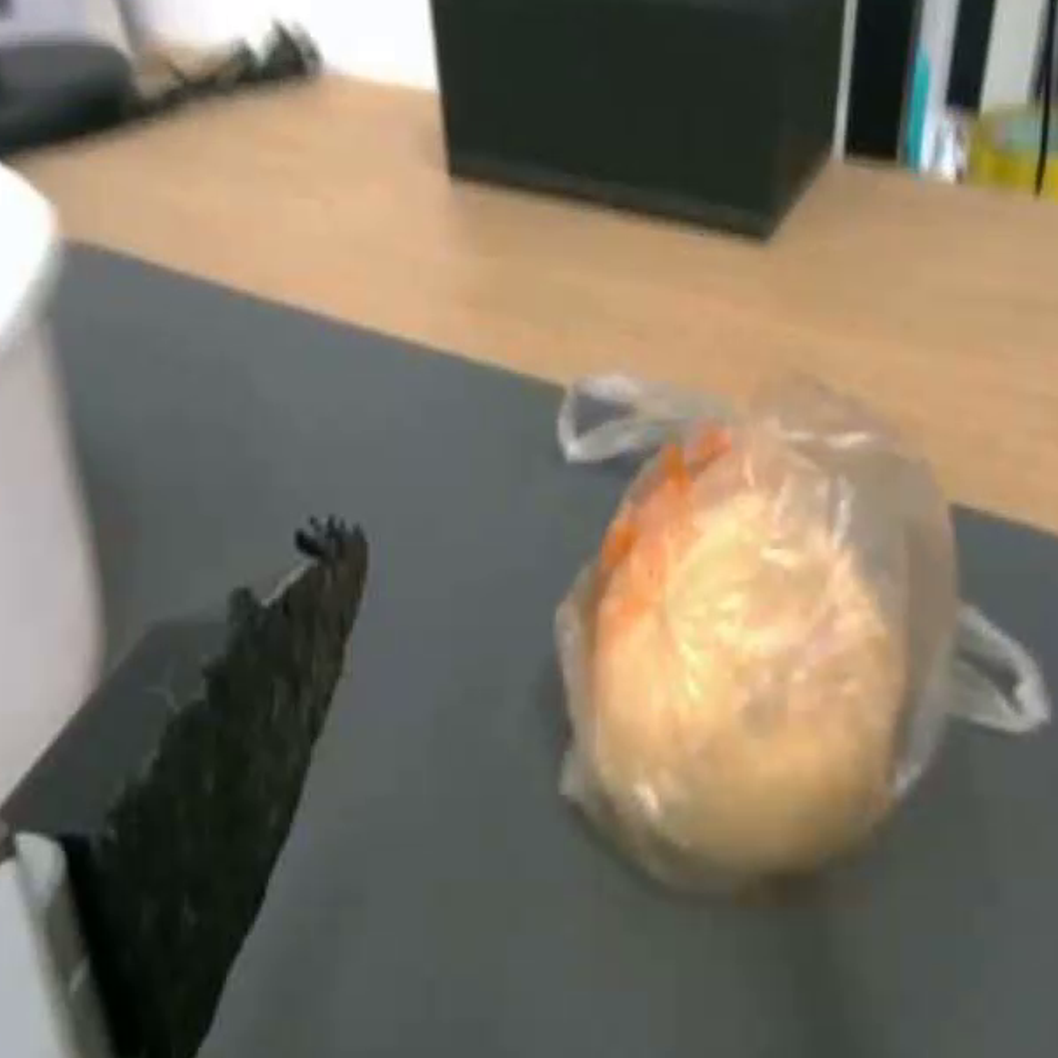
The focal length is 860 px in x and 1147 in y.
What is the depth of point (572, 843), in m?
0.20
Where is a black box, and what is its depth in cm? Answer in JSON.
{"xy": [629, 74], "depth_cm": 43.8}
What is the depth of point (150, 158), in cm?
55.3
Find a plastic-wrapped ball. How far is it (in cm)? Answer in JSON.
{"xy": [751, 660], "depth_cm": 18.8}
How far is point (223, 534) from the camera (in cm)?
28.4
